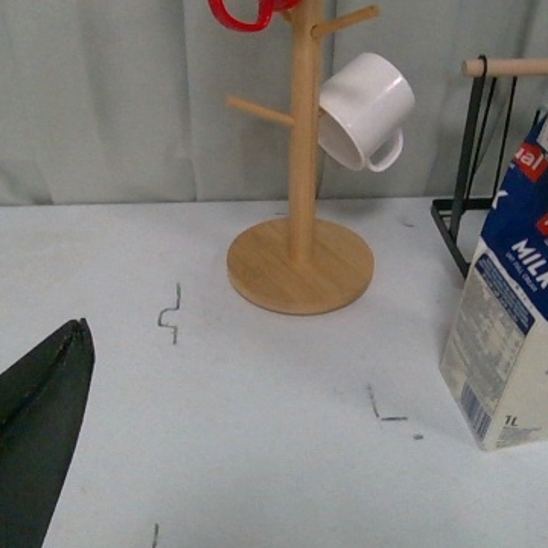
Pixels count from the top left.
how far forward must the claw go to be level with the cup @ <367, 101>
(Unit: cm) Approx. 34.9 centimeters
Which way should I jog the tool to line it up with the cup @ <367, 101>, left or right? Right
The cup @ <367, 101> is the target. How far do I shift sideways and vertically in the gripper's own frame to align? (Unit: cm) Right: 6.1 centimeters; down: 9.4 centimeters
